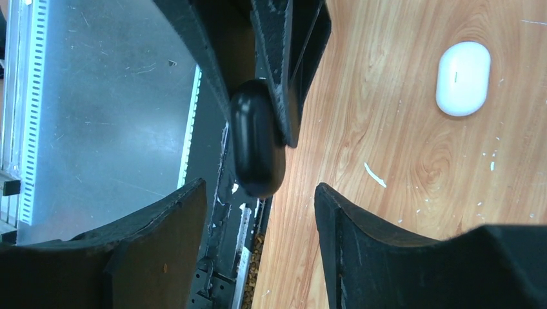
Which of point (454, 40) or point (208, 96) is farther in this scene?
point (208, 96)

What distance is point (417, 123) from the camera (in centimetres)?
28.4

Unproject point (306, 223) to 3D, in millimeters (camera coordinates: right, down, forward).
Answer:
(43, 85, 334)

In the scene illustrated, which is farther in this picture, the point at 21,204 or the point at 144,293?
the point at 21,204

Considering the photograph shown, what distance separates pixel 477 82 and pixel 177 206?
27.3 cm

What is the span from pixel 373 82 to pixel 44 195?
1.997ft

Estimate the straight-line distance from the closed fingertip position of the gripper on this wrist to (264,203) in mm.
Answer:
212

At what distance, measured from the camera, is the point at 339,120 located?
313 mm

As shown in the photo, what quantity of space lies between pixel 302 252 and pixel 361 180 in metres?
0.114

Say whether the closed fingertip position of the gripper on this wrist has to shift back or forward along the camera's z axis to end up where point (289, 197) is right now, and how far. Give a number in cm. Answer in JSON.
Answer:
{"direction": "forward", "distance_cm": 19.1}

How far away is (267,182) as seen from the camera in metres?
0.145

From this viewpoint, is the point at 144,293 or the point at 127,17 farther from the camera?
the point at 127,17

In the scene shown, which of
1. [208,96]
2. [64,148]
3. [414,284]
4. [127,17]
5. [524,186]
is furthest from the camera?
[64,148]

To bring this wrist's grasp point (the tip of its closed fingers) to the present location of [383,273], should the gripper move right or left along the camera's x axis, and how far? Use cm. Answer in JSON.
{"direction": "right", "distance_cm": 2.9}

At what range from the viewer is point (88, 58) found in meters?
0.456

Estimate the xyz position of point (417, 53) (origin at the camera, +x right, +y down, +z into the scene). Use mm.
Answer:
(149, -101, 280)

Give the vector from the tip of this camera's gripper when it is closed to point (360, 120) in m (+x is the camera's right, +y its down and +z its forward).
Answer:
(0.104, -0.054, 0.155)

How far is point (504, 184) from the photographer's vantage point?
0.259m

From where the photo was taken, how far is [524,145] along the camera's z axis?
252mm

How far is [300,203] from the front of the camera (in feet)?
1.099

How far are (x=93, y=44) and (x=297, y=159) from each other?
390mm

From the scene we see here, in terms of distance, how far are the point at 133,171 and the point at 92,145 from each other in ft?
0.331

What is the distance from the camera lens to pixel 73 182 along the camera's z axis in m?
0.488

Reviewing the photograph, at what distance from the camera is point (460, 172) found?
27.2cm

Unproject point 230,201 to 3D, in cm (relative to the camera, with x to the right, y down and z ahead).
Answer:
(-5.4, 6.6, 37.1)

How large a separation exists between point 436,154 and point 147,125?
15.02 inches

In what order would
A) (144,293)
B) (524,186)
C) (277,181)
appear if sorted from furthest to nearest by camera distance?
(524,186) → (277,181) → (144,293)
